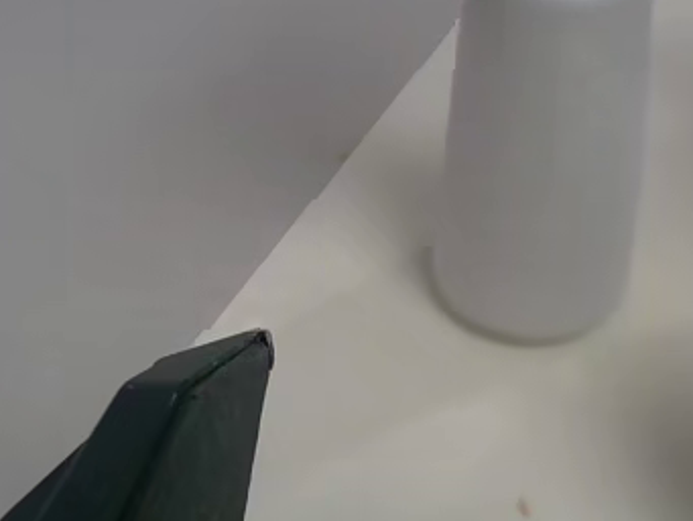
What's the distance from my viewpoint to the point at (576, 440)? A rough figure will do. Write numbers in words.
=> two hundred eighty-six millimetres
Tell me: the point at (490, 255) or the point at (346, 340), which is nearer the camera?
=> the point at (490, 255)
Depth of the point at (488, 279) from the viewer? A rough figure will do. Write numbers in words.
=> two hundred ninety-four millimetres
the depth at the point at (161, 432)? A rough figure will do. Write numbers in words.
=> seventy-two millimetres
